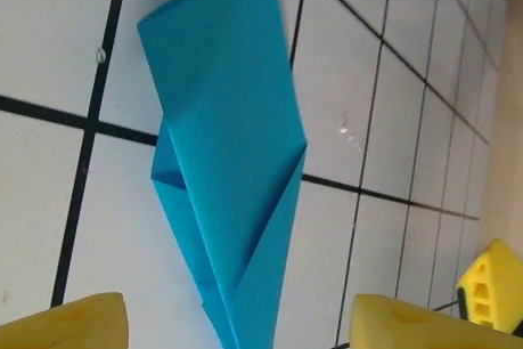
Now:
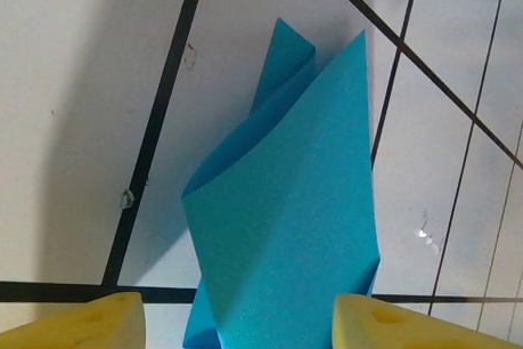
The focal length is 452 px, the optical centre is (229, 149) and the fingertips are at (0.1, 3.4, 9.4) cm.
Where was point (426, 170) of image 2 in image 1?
[341, 77]
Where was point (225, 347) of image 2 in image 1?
[188, 182]
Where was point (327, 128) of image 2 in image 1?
[244, 10]
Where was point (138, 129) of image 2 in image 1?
[104, 4]
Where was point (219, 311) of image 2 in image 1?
[174, 129]
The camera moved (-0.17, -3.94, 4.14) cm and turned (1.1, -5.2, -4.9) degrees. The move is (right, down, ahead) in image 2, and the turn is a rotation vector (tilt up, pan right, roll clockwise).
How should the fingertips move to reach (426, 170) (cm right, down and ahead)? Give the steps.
Same point in image 1: (341, 77)
Lens distortion: small
With the camera's turn undone = (341, 77) rotated by (-1.1, 5.2, 4.9) degrees = (391, 96)
Parallax in y = 96 − 170 = -74 px
Pixels from centre = 96 − 149 = -53 px
Depth = (focal length × move down − pixels from centre × move ahead) / parallax = (452 × (-3.94) − (-53) × 4.14) / (-74) = (-1780.88 − (-219.42)) / (-74) = -1561.46 / (-74) = 21.1 cm
Right of the camera = (x − centre x) × depth / focal length = (426 − 229) × 21.1 / 452 = 9.2 cm
Down from the camera = (y − centre y) × depth / focal length = (170 − 149) × 21.1 / 452 = 1.0 cm
From the fingertips = (right, down, depth) − fingertips = (9.2, 1.0, 21.1) − (0.1, 3.4, 9.4) = (9.1, -2.4, 11.7) cm
Between the fingers? no
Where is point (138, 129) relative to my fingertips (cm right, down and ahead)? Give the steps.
Same point in image 1: (104, 4)
Lens distortion: small
With the camera's turn undone = (104, 4) rotated by (-1.1, 5.2, 4.9) degrees = (160, 8)
Parallax in y = 8 − 129 = -121 px
Pixels from centre = 8 − 149 = -141 px
Depth = (focal length × move down − pixels from centre × move ahead) / parallax = (452 × (-3.94) − (-141) × 4.14) / (-121) = (-1780.88 − (-583.74)) / (-121) = -1197.14 / (-121) = 9.9 cm
Right of the camera = (x − centre x) × depth / focal length = (138 − 229) × 9.9 / 452 = -2.0 cm
Down from the camera = (y − centre y) × depth / focal length = (129 − 149) × 9.9 / 452 = -0.4 cm
From the fingertips = (right, down, depth) − fingertips = (-2.0, -0.4, 9.9) − (0.1, 3.4, 9.4) = (-2.1, -3.8, 0.5) cm
Between the fingers? no
